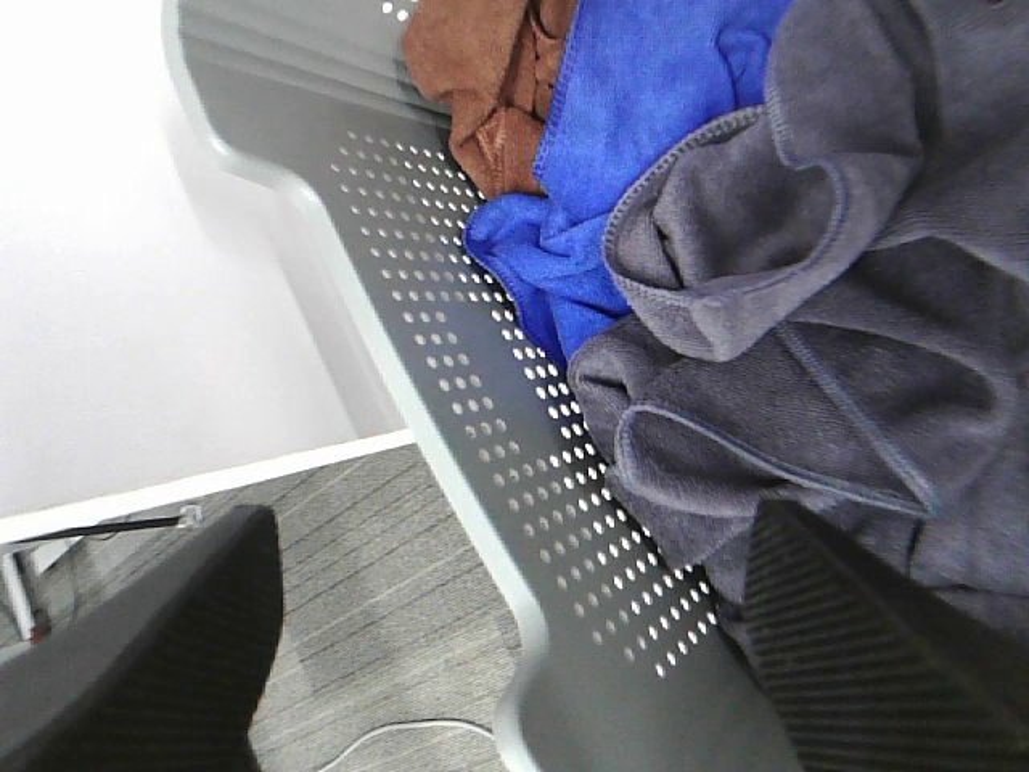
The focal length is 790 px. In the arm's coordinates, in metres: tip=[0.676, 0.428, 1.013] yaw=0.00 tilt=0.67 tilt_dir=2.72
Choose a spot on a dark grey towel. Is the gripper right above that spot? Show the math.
Dark grey towel: at (836, 290)
Going straight down, the gripper lands at: (819, 403)
Gap right in the image ≈ 0.002 m
Gap up in the image ≈ 0.039 m
Image right, in the arm's axes = (cos(yaw), sin(yaw)) = (cos(0.00), sin(0.00)) = (1.000, 0.000)
Image up, in the arm's axes = (-sin(yaw), cos(yaw)) = (0.000, 1.000)
Move = gap right × image right + gap up × image up = 0.002 × (1.000, 0.000) + 0.039 × (0.000, 1.000) = (0.002, 0.039) m
Target = tip + move = (0.676, 0.428) + (0.002, 0.039) = (0.678, 0.467) m
Length of the move = √(0.002² + 0.039²) = 0.039 m
Lined up (within 0.02 m)? 0.039 ≥ 0.02, so no
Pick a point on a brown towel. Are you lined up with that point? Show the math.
Brown towel: at (484, 82)
Going straight down, the gripper lands at: (819, 403)
Gap right in the image ≈ -0.157 m
Gap up in the image ≈ 0.127 m
Image right, in the arm's axes = (cos(yaw), sin(yaw)) = (cos(0.00), sin(0.00)) = (1.000, 0.000)
Image up, in the arm's axes = (-sin(yaw), cos(yaw)) = (0.000, 1.000)
Move = gap right × image right + gap up × image up = -0.157 × (1.000, 0.000) + 0.127 × (0.000, 1.000) = (-0.157, 0.127) m
Target = tip + move = (0.676, 0.428) + (-0.157, 0.127) = (0.519, 0.555) m
Length of the move = √((-0.157)² + 0.127²) = 0.202 m
Lined up (within 0.02 m)? 0.202 ≥ 0.02, so no
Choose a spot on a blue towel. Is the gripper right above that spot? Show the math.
Blue towel: at (627, 131)
Going straight down, the gripper lands at: (819, 403)
Gap right in the image ≈ -0.091 m
Gap up in the image ≈ 0.103 m
Image right, in the arm's axes = (cos(yaw), sin(yaw)) = (cos(0.00), sin(0.00)) = (1.000, 0.000)
Image up, in the arm's axes = (-sin(yaw), cos(yaw)) = (0.000, 1.000)
Move = gap right × image right + gap up × image up = -0.091 × (1.000, 0.000) + 0.103 × (0.000, 1.000) = (-0.091, 0.103) m
Target = tip + move = (0.676, 0.428) + (-0.091, 0.103) = (0.585, 0.531) m
Length of the move = √((-0.091)² + 0.103²) = 0.137 m
Lined up (within 0.02 m)? 0.137 ≥ 0.02, so no
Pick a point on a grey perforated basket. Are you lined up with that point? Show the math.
Grey perforated basket: at (484, 404)
Going straight down, the gripper lands at: (819, 403)
Gap right in the image ≈ -0.114 m
Gap up in the image ≈ -0.008 m
Image right, in the arm's axes = (cos(yaw), sin(yaw)) = (cos(0.00), sin(0.00)) = (1.000, 0.000)
Image up, in the arm's axes = (-sin(yaw), cos(yaw)) = (0.000, 1.000)
Move = gap right × image right + gap up × image up = -0.114 × (1.000, 0.000) + (-0.008) × (0.000, 1.000) = (-0.114, -0.008) m
Target = tip + move = (0.676, 0.428) + (-0.114, -0.008) = (0.562, 0.420) m
Length of the move = √((-0.114)² + (-0.008)²) = 0.114 m
Lined up (within 0.02 m)? 0.114 ≥ 0.02, so no
